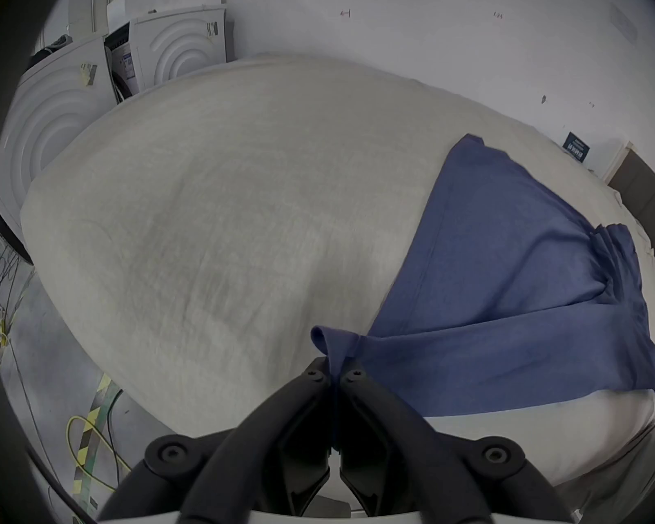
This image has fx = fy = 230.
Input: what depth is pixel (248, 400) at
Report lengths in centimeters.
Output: About 11.9 centimeters.
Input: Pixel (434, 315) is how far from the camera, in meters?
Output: About 0.157 meters.
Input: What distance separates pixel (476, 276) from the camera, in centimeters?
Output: About 17.6 centimeters.
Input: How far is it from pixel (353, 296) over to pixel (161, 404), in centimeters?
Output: About 15.5 centimeters.
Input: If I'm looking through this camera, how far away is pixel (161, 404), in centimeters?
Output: About 10.8 centimeters.
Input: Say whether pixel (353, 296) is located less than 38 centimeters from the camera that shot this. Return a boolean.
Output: True
